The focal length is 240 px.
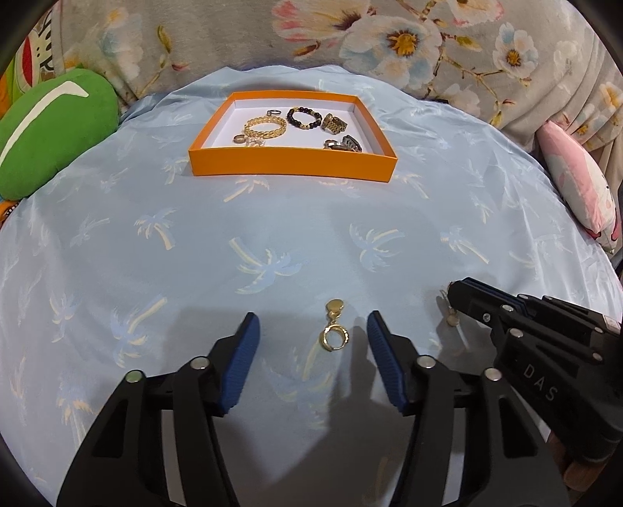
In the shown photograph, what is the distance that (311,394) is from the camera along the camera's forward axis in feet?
0.341

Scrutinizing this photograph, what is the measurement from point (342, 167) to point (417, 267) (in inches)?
4.71

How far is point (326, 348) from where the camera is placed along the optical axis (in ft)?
0.396

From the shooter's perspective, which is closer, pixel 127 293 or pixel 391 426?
pixel 391 426

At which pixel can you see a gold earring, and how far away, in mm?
(334, 331), 128 mm

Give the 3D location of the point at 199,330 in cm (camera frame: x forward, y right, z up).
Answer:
(11.9, -6.3, -4.3)

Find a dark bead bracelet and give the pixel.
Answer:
(305,116)

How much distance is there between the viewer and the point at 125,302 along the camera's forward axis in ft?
0.395

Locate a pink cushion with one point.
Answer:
(576, 183)

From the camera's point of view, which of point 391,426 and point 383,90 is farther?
point 383,90

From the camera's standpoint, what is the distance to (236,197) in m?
0.197

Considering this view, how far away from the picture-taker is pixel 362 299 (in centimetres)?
14.3

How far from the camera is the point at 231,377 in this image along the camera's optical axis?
2.86 inches

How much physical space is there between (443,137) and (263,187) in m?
0.339

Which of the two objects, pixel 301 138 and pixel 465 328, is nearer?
pixel 465 328

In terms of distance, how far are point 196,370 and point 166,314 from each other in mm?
71

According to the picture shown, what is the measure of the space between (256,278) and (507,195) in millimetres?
355

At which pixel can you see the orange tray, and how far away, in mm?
(292, 169), 220 mm

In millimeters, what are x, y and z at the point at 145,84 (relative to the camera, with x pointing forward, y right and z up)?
(325, -362, 365)

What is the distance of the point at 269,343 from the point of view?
0.119 metres

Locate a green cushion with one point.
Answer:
[51, 129]

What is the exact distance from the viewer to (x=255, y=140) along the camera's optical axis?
261 mm

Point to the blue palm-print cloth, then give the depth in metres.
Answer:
(194, 254), 0.153 metres
